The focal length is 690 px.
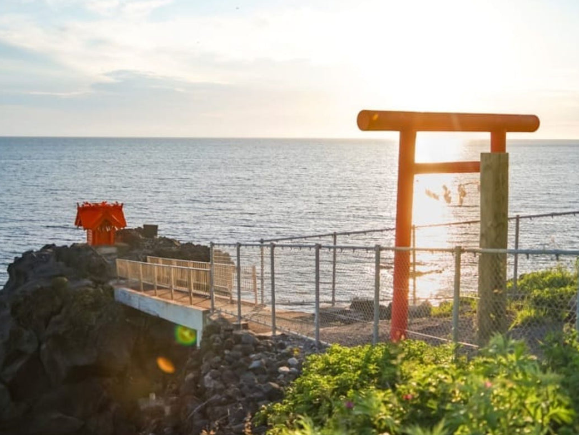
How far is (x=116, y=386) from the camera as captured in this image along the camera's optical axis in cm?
1915

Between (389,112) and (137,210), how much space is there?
6899cm

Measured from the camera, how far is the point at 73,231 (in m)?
60.4

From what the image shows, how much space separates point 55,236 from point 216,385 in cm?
4952

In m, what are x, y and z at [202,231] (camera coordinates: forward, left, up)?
(60.41, 7.67, -1.28)

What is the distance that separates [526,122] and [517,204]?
217 ft

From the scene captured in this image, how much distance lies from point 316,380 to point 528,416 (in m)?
4.13

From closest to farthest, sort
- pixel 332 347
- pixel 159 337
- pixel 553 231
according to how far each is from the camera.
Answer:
1. pixel 332 347
2. pixel 159 337
3. pixel 553 231

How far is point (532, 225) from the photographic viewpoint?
53958 mm

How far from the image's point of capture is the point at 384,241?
50843mm

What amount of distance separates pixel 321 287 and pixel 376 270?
77.8 feet

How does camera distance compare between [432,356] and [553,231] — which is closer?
[432,356]

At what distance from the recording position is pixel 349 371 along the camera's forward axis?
8419mm

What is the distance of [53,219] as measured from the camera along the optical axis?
227ft

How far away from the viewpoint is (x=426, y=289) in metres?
17.4

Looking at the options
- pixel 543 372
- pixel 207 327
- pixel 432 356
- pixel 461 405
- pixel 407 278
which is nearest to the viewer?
pixel 461 405

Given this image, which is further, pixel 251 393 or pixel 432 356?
pixel 251 393

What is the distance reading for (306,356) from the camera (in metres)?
11.4

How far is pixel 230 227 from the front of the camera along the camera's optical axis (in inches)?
2469

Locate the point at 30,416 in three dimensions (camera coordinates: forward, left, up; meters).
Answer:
(17.90, 6.86, -5.27)

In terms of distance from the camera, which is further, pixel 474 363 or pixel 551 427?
pixel 474 363

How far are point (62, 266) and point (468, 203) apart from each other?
64.8m

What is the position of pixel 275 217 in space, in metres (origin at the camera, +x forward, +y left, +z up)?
(69.73, 1.48, 0.00)
